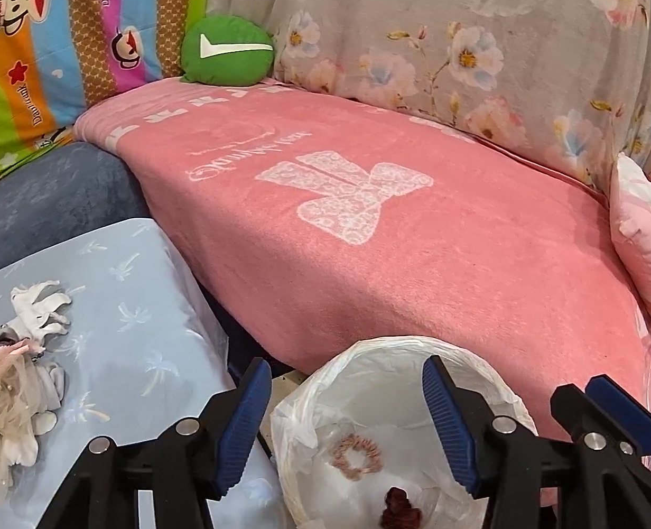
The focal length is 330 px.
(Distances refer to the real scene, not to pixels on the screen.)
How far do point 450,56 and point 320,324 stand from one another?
76.2 centimetres

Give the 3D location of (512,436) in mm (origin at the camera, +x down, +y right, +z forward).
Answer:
(45, 48, 66)

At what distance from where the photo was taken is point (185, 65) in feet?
3.109

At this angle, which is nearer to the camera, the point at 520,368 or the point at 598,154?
the point at 520,368

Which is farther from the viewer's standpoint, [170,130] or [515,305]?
[170,130]

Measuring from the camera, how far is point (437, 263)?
1.265ft

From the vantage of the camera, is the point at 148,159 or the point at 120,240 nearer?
the point at 120,240

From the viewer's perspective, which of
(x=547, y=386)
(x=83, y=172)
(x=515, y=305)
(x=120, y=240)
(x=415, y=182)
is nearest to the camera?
(x=547, y=386)

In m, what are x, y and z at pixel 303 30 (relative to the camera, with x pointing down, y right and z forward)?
(-0.771, -0.086, 0.867)

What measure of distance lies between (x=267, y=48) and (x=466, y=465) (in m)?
1.273

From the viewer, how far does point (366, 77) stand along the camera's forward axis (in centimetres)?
88.1

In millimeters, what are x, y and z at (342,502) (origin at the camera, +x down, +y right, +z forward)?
(334, 18, 368)

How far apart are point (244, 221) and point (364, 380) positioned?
0.255 metres

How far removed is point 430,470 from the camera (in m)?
0.381

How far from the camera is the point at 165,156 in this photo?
53.3cm

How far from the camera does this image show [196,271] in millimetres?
576

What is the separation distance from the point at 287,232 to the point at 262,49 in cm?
95.8

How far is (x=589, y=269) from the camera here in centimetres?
40.8

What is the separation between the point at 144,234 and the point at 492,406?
0.508 metres

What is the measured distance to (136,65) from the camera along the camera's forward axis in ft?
2.598

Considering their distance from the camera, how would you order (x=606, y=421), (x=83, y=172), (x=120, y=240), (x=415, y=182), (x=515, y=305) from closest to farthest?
(x=606, y=421), (x=515, y=305), (x=120, y=240), (x=415, y=182), (x=83, y=172)

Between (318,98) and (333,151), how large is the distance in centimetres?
43.2

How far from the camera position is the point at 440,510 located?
31.8cm
